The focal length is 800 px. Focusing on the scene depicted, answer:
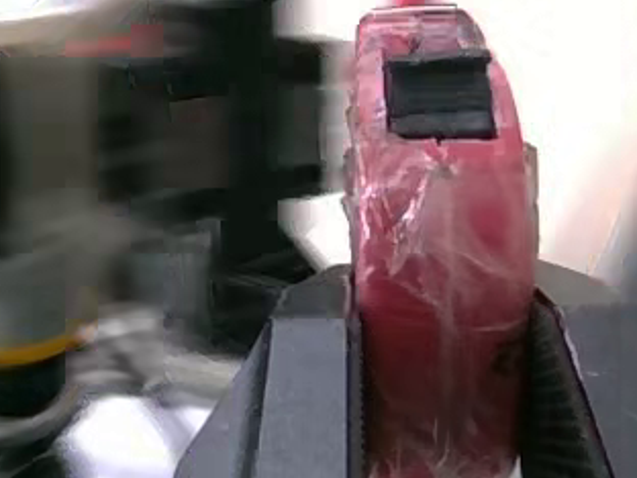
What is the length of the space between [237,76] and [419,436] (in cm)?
10.0

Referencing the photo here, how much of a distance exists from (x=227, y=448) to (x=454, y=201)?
32mm

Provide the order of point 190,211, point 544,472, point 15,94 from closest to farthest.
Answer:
point 544,472 < point 15,94 < point 190,211

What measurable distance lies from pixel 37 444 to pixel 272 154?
0.194 m

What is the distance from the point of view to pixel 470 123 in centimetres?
8.4

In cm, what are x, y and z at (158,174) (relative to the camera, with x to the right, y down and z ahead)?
(-3.2, -1.3, 16.2)

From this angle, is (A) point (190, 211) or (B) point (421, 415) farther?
(A) point (190, 211)

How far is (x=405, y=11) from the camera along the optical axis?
4.49 inches

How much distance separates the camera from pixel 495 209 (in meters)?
0.078

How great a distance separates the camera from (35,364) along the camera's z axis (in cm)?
29.1

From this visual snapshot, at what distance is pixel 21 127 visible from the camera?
14.0 centimetres

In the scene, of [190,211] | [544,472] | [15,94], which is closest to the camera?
[544,472]

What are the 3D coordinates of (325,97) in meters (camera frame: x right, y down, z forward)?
(0.002, -0.033, 0.183)

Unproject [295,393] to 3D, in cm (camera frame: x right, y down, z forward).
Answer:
(-0.2, 1.3, 6.8)

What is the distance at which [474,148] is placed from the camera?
80mm

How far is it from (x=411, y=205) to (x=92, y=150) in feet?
0.292

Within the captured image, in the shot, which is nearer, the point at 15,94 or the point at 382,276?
the point at 382,276

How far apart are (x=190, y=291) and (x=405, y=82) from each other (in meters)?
0.100

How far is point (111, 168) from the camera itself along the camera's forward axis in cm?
15.4

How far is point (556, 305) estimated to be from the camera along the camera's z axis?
76mm

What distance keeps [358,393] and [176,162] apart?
0.345 feet

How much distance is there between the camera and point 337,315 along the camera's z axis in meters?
0.078

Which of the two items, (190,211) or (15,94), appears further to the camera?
(190,211)
